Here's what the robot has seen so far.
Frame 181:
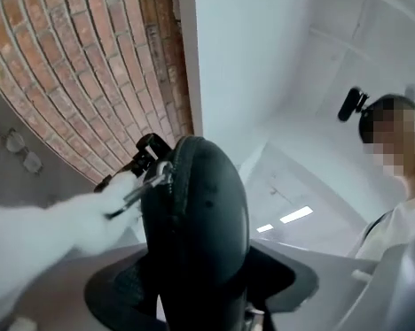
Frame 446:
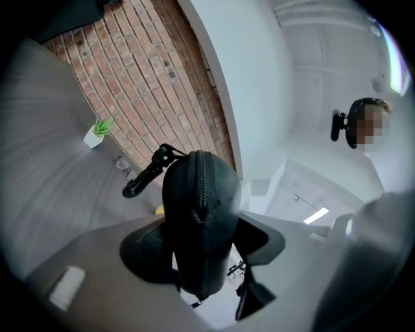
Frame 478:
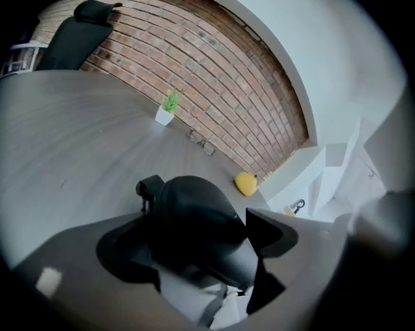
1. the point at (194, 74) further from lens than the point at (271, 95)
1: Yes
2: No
2: No
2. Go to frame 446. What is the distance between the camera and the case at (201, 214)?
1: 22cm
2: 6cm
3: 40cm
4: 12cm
2: 6cm
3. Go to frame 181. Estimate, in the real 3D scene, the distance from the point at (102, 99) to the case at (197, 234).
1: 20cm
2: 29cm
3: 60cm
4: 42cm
3: 60cm
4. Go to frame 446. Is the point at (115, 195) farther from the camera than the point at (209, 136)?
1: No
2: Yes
1: No
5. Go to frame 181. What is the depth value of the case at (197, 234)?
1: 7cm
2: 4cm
1: 7cm
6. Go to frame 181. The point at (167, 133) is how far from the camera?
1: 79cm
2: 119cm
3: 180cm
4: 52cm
1: 79cm
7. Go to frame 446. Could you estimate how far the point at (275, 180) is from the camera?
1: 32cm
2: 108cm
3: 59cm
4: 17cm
2: 108cm
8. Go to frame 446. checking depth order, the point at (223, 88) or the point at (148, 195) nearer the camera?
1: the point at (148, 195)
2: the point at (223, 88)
1: the point at (148, 195)
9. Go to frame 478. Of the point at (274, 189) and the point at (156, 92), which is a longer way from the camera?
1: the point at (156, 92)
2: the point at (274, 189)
2: the point at (274, 189)
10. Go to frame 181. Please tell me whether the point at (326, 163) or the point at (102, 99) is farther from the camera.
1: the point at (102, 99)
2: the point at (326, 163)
2: the point at (326, 163)
